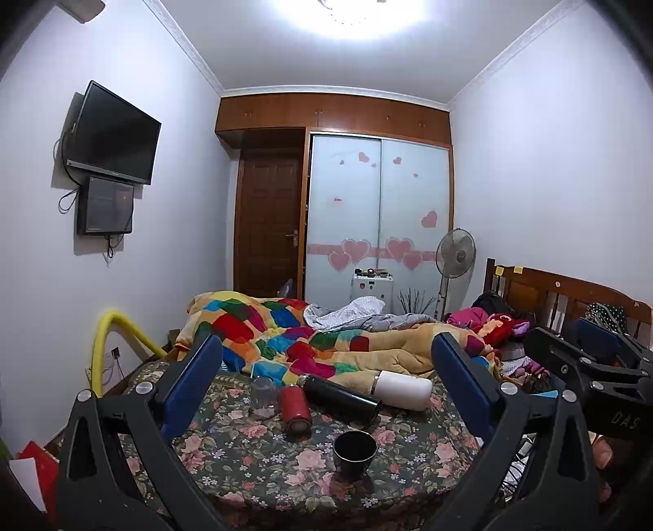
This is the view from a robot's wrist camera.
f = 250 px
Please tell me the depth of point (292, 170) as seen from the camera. 289.1 cm
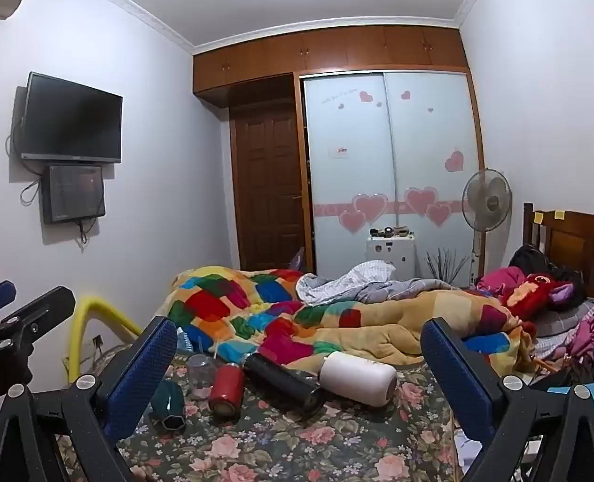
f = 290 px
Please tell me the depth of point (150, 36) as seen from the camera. 162.7 cm
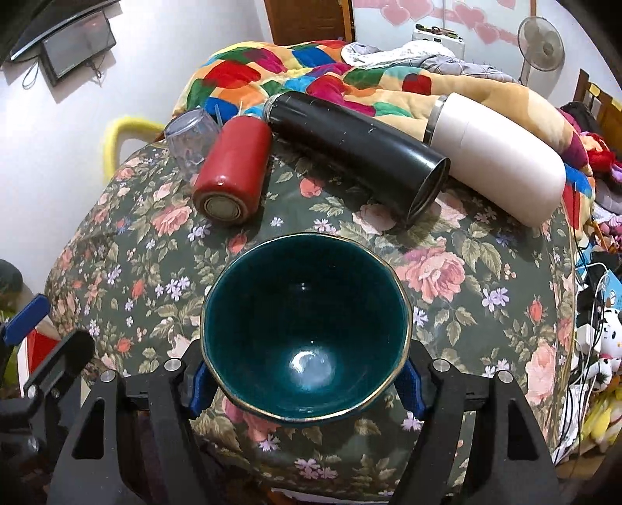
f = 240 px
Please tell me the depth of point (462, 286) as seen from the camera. 15.3 cm
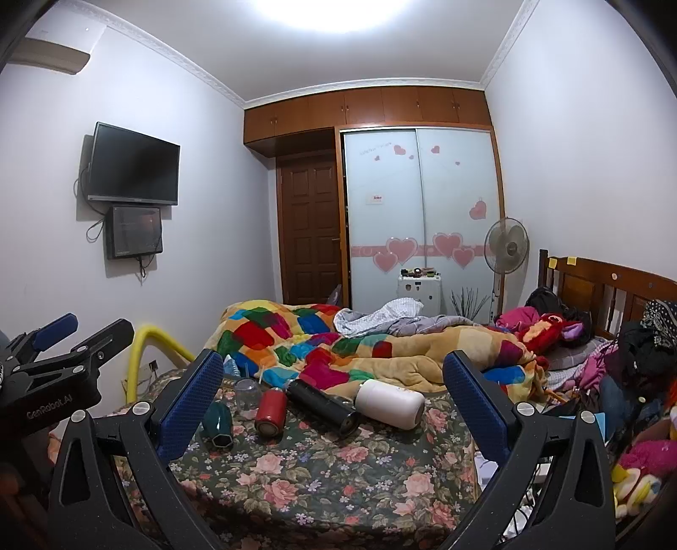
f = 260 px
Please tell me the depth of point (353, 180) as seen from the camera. 228.0 cm
